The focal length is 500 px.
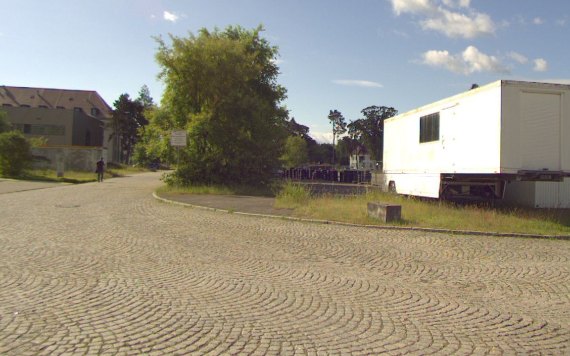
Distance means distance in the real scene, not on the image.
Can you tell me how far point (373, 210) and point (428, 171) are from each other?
466 cm

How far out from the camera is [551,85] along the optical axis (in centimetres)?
1318

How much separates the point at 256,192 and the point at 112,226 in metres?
12.2

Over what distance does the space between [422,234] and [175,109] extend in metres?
20.7

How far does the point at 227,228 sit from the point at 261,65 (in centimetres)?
2377

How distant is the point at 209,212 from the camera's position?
1503 centimetres

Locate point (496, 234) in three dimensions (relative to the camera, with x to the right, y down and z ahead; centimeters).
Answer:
(492, 126, 1132)

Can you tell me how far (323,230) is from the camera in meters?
11.8

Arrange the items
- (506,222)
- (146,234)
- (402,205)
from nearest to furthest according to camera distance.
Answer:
(146,234)
(506,222)
(402,205)

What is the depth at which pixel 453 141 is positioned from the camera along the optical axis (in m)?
15.7

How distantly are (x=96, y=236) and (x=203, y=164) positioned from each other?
16157 mm

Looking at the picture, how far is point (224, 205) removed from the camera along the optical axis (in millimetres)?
16582

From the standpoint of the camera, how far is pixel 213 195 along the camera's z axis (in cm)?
2041

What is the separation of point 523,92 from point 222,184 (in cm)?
1524

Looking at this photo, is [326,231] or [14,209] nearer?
[326,231]

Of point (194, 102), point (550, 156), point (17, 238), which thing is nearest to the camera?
point (17, 238)

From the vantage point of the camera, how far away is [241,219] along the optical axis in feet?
44.4

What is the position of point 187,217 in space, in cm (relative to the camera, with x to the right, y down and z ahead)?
(-266, 102, 1389)

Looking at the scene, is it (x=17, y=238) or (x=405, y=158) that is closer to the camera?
(x=17, y=238)

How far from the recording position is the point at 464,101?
14.9 metres

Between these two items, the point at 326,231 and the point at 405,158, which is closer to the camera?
the point at 326,231

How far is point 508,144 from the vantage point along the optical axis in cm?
1306

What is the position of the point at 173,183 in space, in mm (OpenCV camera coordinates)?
(-5505, 238, 25246)
